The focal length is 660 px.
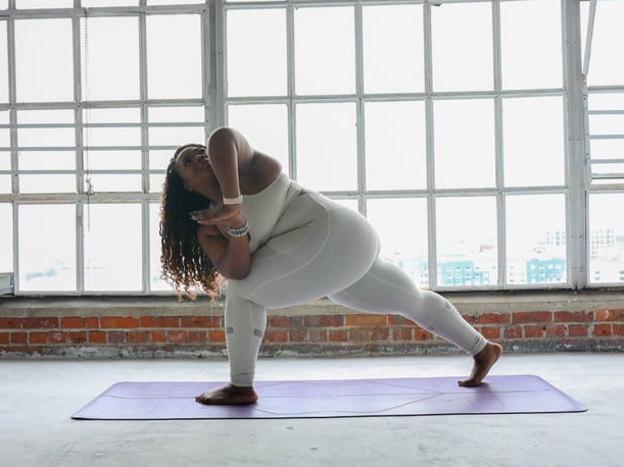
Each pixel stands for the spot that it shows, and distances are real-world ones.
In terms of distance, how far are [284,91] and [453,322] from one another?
6.13 ft

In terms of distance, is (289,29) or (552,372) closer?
(552,372)

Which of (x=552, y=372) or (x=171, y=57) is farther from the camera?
(x=171, y=57)

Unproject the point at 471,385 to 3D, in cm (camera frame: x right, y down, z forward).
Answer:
(70, 67, 291)

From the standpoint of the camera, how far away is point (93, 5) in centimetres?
397

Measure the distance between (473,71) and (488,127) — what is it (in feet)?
1.15

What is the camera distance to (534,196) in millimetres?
3980

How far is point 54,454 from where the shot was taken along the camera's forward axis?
203 centimetres

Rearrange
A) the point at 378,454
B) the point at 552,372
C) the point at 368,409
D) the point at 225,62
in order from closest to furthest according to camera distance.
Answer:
the point at 378,454 → the point at 368,409 → the point at 552,372 → the point at 225,62

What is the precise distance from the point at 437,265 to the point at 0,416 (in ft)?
8.22

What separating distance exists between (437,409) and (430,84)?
83.9 inches

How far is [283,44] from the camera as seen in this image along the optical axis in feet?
13.0

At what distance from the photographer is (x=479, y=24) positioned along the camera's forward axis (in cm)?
396

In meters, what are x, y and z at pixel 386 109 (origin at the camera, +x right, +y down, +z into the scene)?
(0.45, -0.75, 3.98)

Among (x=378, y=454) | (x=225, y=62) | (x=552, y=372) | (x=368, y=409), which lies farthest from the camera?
(x=225, y=62)

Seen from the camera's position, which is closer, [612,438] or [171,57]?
[612,438]

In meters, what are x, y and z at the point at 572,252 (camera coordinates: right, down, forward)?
(1.56, 0.11, 3.96)

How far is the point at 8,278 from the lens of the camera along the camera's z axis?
12.9ft

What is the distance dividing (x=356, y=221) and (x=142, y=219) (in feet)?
6.12

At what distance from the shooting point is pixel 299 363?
11.9ft

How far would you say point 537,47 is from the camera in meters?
3.98

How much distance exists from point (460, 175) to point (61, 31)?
2.59m

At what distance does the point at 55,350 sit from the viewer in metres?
3.85
